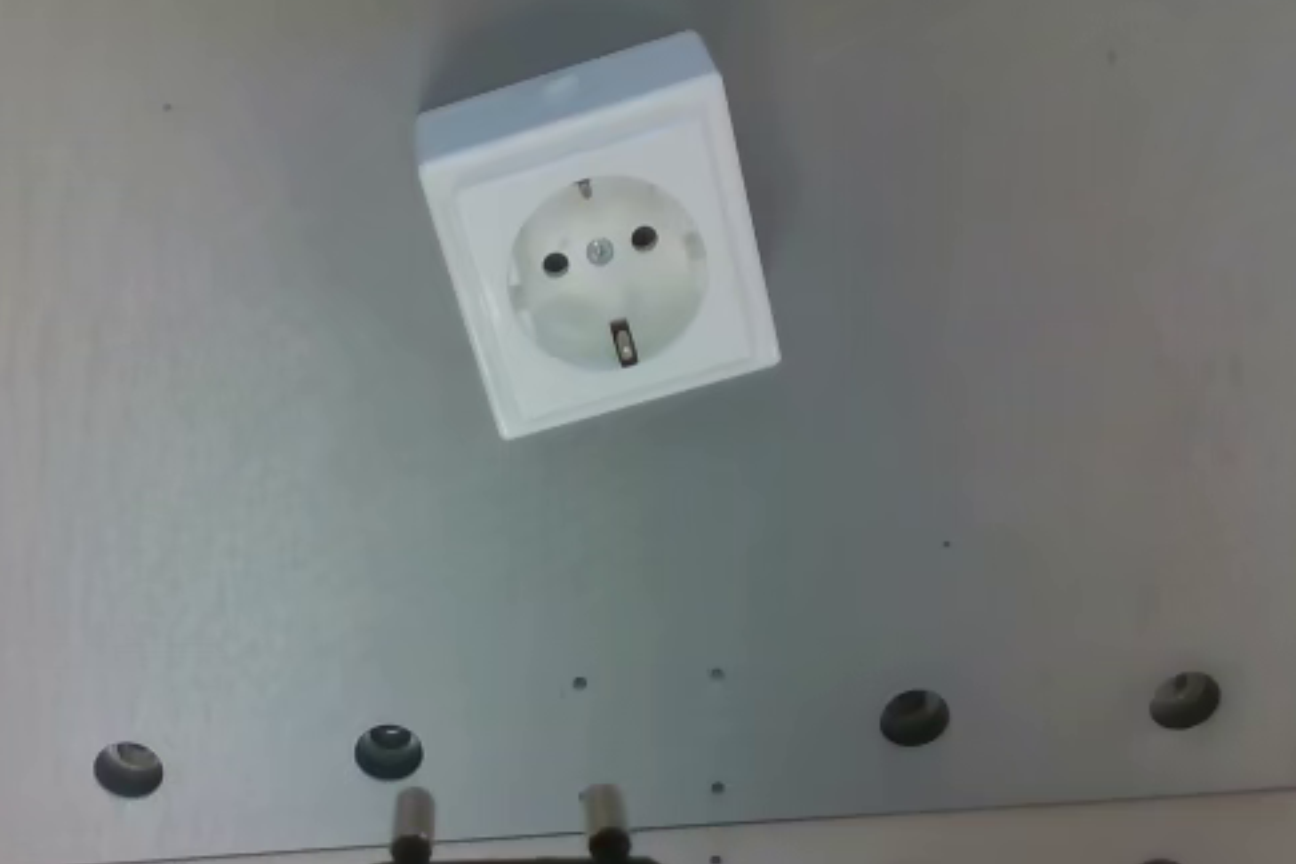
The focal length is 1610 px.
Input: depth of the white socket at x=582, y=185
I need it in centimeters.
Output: 31.8
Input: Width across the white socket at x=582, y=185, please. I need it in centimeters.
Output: 5.9
